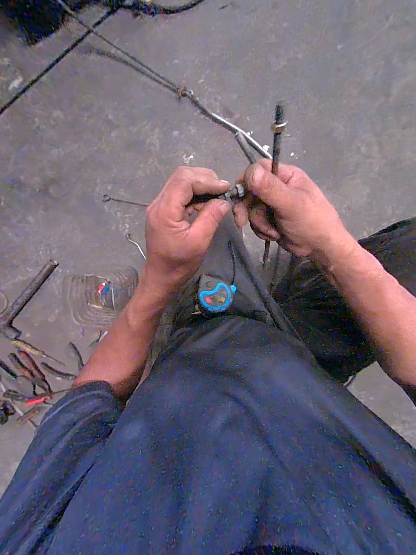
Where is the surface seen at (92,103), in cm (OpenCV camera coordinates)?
(-34.9, -52.4, 62.4)

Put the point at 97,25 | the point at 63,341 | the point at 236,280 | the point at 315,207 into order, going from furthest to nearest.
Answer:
the point at 63,341 → the point at 97,25 → the point at 236,280 → the point at 315,207

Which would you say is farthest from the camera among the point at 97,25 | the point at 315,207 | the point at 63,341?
the point at 63,341

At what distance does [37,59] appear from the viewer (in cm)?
58.5

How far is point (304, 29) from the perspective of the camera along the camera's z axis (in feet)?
1.98

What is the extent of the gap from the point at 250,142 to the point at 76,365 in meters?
0.97

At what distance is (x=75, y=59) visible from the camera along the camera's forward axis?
589 mm

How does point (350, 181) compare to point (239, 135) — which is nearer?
point (239, 135)

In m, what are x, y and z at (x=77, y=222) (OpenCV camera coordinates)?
(-0.437, -0.182, 0.692)

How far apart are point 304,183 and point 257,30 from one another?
2.415ft

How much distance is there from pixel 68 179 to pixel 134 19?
1.563 feet

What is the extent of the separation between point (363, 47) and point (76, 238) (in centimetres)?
104.4

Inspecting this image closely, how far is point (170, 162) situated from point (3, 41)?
0.52 meters

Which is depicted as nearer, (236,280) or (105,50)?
(236,280)

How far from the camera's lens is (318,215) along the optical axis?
20.8 cm

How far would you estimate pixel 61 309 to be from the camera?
0.73 metres

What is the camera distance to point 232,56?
61.4 centimetres

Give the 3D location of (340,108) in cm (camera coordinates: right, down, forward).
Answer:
(40.9, -52.1, 63.9)

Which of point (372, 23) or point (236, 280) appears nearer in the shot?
point (236, 280)

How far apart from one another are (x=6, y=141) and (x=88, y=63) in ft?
1.11

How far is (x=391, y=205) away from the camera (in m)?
0.71

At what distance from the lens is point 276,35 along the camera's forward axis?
61.3 centimetres

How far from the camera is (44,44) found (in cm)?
57.1
